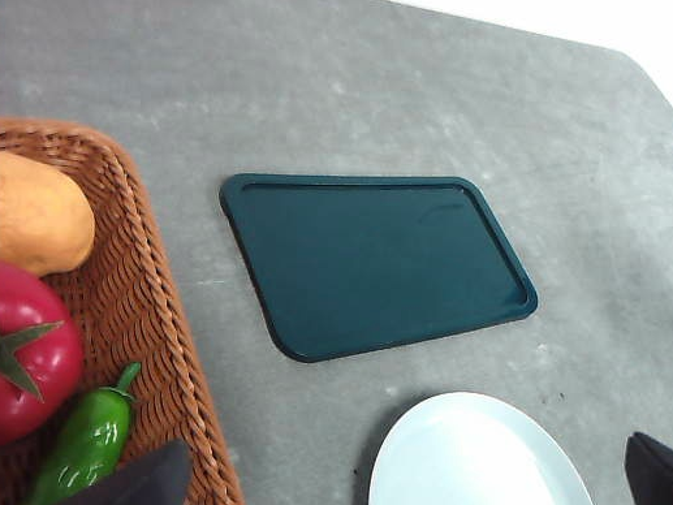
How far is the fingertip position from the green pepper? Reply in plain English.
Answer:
I'd put it at 22.0 cm.
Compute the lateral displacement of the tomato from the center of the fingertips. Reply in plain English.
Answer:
16.3 cm left, more or less.
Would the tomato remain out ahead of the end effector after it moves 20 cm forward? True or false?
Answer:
false
